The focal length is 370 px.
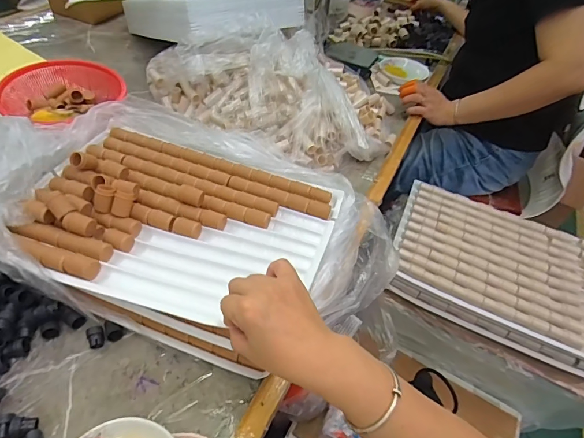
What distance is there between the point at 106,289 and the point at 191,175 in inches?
9.10

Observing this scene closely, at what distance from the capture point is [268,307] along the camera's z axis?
31.6cm

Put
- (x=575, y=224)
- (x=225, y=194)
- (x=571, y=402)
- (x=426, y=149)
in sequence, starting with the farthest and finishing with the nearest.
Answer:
(x=575, y=224) → (x=426, y=149) → (x=571, y=402) → (x=225, y=194)

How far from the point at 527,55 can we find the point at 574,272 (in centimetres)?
47.1

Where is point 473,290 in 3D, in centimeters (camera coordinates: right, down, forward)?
(34.8, 13.8, 74.1)

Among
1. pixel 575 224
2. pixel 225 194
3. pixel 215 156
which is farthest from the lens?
pixel 575 224

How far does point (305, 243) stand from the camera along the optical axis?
53.4 cm

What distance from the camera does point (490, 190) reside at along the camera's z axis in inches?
41.43

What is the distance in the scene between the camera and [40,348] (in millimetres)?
448

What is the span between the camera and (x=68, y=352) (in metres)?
0.449

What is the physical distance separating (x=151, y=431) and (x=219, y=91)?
2.096 feet

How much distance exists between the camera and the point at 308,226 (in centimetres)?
56.4

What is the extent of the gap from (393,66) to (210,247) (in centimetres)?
83.4

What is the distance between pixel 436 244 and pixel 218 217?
0.493 metres

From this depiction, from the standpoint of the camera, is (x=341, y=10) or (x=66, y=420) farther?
(x=341, y=10)

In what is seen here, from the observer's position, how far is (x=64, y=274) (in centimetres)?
42.2

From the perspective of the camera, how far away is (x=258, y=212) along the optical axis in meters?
0.548

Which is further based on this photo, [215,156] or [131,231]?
[215,156]

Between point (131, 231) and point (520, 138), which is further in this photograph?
point (520, 138)

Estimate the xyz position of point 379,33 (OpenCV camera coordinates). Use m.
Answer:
(0.276, -0.595, 1.209)

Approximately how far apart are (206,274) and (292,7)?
2.356 ft

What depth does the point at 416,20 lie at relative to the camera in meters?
1.338

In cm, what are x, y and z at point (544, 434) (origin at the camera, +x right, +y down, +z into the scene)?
(74.3, 63.9, 115.0)
